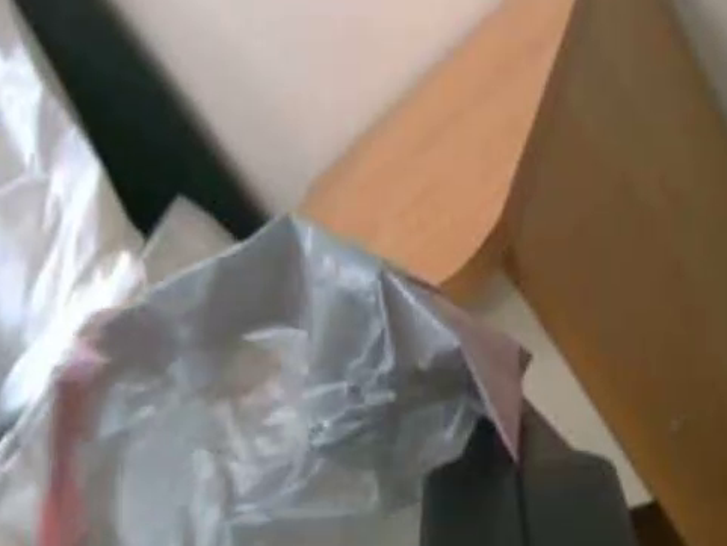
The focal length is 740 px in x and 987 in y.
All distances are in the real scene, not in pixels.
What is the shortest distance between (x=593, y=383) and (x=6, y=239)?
59.9cm

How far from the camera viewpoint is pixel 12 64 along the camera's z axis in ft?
2.533

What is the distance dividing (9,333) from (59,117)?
0.541 ft

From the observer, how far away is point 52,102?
2.517 feet

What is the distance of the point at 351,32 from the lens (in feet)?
2.419

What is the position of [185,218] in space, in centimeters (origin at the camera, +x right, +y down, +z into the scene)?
(-19.2, -4.4, 84.9)

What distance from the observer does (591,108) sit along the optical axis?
0.449 meters

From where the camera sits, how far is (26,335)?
751 millimetres

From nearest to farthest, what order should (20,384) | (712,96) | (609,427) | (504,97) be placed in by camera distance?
(609,427), (504,97), (712,96), (20,384)

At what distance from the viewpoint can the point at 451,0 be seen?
67.6cm

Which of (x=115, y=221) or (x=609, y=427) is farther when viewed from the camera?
(x=115, y=221)

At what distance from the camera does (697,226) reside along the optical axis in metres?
0.513

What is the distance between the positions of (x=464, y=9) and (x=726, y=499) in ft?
1.292

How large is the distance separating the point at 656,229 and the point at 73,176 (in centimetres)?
56.7

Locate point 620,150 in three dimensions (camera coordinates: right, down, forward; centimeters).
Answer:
(16.5, -5.9, 46.0)

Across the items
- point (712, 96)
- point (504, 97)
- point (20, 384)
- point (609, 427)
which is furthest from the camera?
point (20, 384)

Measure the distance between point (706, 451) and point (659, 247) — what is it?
0.103 meters

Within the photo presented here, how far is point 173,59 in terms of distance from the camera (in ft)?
2.779

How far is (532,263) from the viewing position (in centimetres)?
36.3

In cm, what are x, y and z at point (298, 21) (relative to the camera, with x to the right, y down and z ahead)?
(-6.0, -18.4, 75.8)

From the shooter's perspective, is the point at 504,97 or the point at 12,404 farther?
the point at 12,404

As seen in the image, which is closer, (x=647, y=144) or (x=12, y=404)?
(x=647, y=144)

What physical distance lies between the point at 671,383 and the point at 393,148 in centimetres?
28.1
